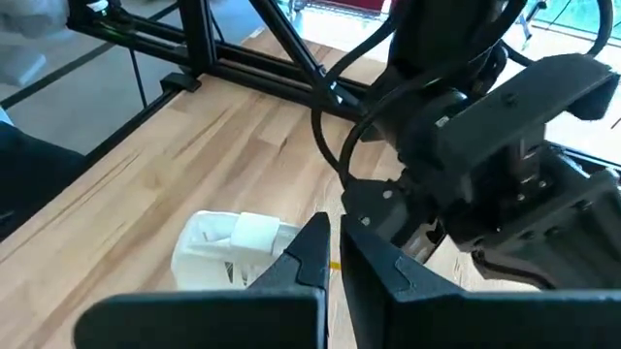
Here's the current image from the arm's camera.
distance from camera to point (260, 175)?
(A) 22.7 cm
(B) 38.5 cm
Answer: B
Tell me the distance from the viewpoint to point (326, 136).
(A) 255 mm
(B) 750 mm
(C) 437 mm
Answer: C
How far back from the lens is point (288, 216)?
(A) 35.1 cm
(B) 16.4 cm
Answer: A
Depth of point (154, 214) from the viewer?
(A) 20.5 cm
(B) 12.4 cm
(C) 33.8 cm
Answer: C
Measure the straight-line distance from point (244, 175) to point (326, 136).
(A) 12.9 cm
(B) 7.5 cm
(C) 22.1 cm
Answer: A
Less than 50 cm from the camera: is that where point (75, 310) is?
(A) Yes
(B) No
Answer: A
